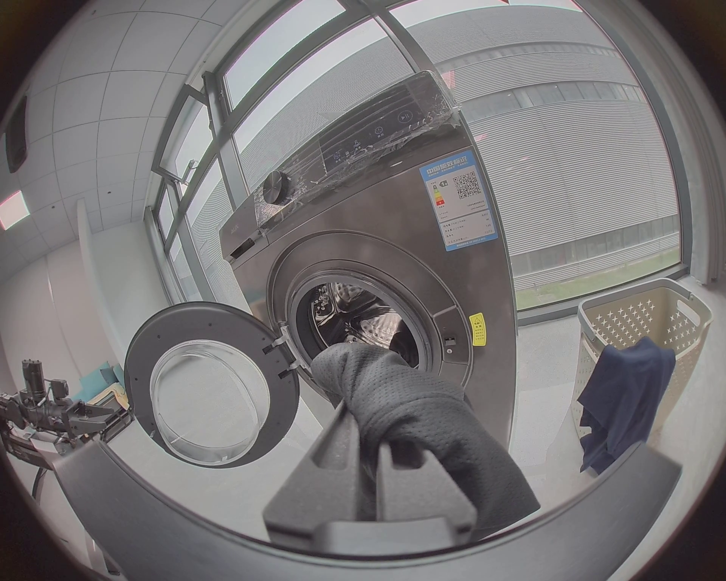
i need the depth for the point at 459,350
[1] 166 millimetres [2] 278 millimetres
2
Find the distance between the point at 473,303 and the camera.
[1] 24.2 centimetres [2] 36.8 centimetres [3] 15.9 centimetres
1
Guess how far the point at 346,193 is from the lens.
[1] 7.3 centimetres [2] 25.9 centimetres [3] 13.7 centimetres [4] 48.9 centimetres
2
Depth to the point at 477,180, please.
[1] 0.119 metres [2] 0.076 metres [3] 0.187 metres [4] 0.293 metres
3
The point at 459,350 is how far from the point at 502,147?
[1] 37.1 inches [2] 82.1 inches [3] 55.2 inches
1
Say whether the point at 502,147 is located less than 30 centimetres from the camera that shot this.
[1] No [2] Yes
1
